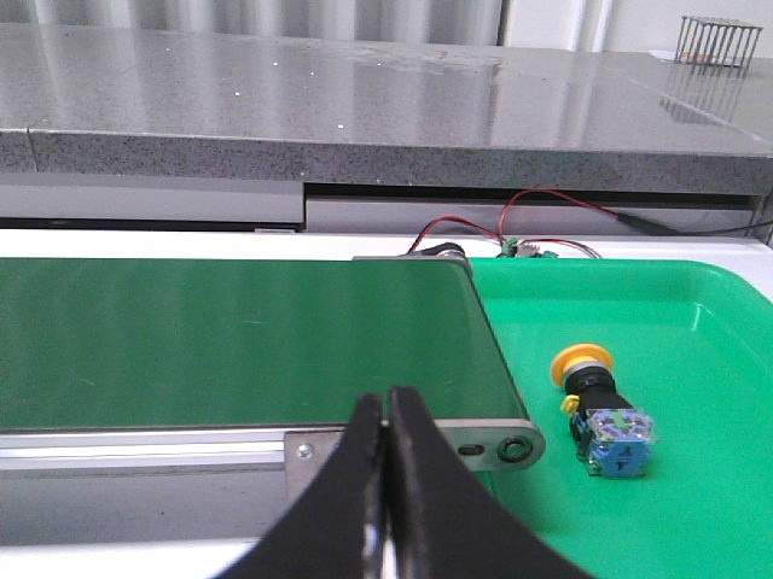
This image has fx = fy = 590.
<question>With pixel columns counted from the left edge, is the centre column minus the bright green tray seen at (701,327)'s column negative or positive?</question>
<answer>Negative</answer>
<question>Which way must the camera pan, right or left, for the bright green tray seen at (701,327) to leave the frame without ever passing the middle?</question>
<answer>Left</answer>
